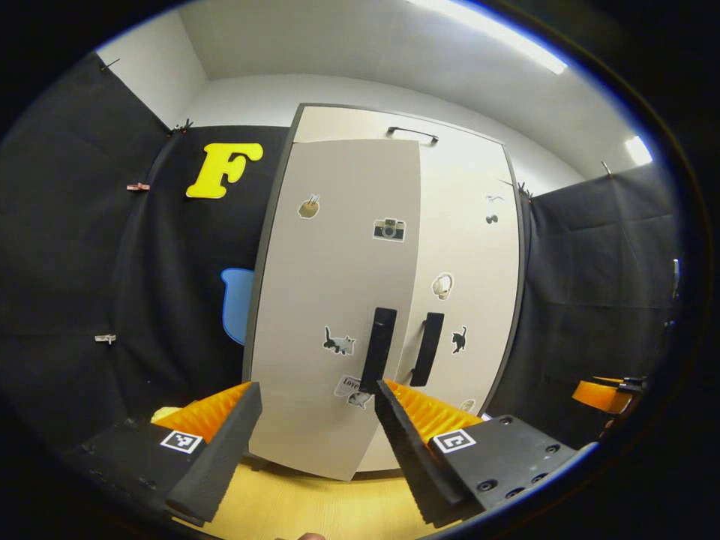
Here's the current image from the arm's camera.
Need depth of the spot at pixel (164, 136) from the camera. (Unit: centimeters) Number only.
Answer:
67.3
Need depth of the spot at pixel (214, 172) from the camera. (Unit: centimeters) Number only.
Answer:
74.9
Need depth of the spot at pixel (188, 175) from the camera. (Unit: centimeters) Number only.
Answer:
72.6
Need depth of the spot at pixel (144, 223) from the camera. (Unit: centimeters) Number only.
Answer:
64.7
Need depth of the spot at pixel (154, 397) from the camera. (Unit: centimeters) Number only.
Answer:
59.4
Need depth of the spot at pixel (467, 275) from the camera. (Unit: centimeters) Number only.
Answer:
38.9
